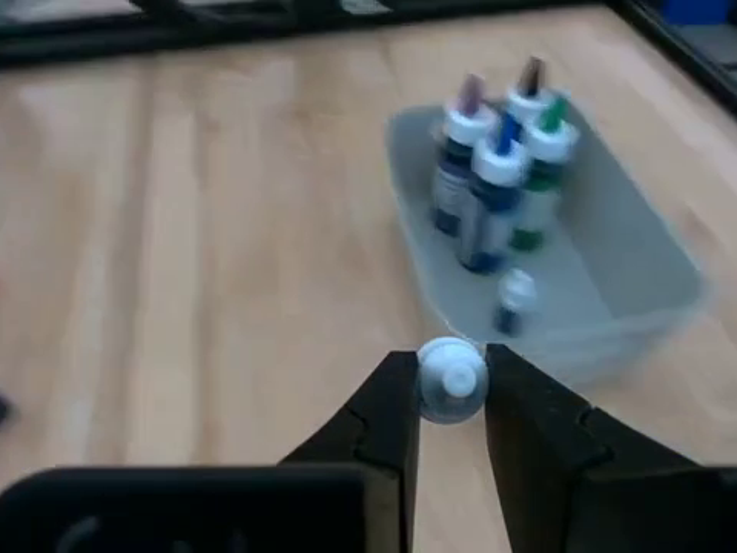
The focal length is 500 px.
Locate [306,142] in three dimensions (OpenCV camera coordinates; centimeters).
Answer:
(-5.5, -12.0, 45.0)

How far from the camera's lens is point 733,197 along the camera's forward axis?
385mm

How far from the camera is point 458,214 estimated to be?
344 mm

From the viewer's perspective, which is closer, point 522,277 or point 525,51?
point 522,277

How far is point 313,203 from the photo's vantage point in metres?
0.400

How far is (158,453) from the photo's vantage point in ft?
0.921

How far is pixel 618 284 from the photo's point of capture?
309 millimetres

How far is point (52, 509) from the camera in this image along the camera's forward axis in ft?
0.123

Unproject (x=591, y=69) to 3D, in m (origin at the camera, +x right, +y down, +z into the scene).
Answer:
(0.237, -0.219, 0.509)

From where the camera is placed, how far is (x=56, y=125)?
47.9 centimetres

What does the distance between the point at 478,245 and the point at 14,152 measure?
0.414 m

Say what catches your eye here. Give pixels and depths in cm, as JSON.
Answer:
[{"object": "white-capped bottle", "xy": [449, 378], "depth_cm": 9.7}]

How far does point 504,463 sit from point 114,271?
0.350 meters

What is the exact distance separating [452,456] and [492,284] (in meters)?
0.123

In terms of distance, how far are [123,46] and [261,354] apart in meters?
0.419

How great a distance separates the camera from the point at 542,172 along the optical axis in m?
0.298

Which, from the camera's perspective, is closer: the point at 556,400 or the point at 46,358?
the point at 556,400

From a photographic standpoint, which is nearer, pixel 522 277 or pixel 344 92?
pixel 522 277
